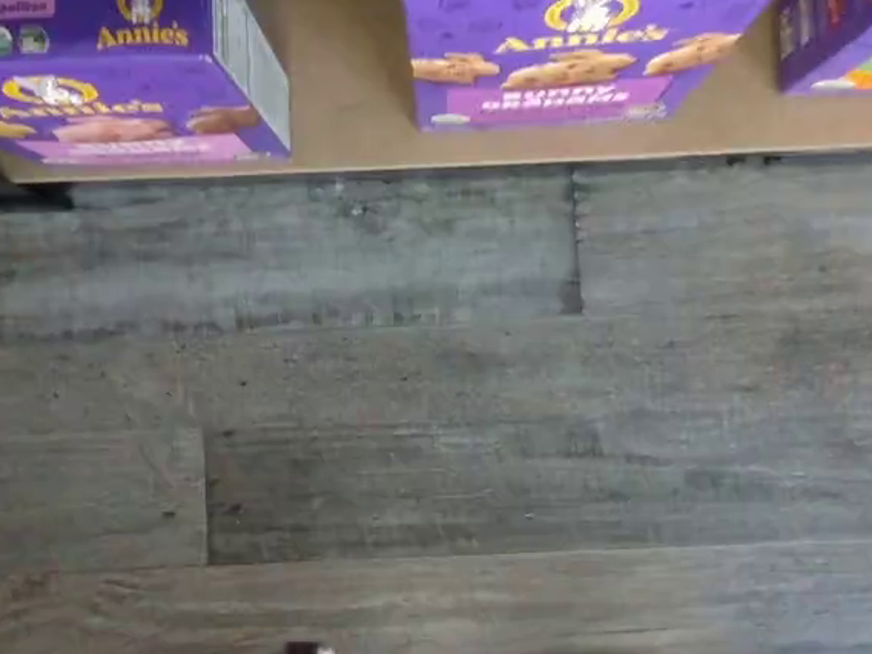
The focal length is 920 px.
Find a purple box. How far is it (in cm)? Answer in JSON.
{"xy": [550, 20], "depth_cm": 35.3}
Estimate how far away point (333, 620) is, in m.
0.569
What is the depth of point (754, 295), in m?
0.571
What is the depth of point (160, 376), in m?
0.586
